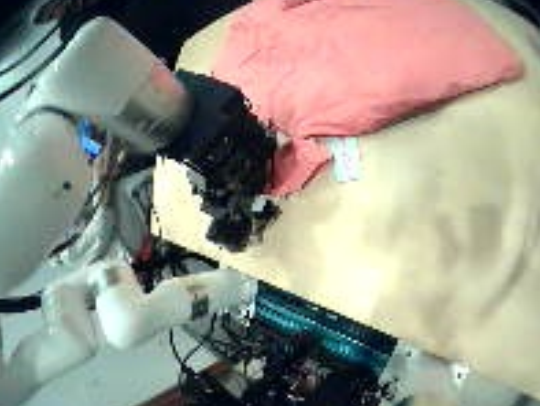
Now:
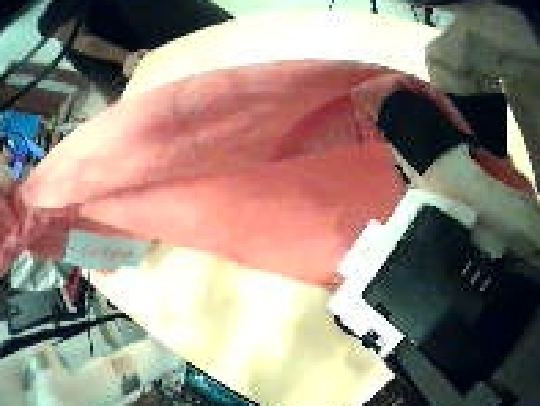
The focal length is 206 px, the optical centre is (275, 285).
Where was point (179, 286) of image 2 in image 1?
hidden
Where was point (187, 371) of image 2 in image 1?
[256, 299]
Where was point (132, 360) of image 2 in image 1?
[204, 282]
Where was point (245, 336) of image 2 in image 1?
[317, 234]
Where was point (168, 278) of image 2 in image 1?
hidden
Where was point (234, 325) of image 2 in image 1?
[306, 225]
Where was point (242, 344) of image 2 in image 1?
[315, 244]
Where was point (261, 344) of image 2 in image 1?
[334, 238]
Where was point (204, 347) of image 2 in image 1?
[275, 258]
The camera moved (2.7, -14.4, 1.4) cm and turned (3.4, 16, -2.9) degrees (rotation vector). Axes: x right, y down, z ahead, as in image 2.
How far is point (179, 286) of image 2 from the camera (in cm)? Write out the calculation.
In image 1: hidden, so can't triangulate
Depth by eye ≈ 36.2 cm
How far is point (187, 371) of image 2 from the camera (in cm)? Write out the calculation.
In image 1: (256, 299)
Lens distortion: too large to triangulate
Depth by eye ≈ 45.5 cm
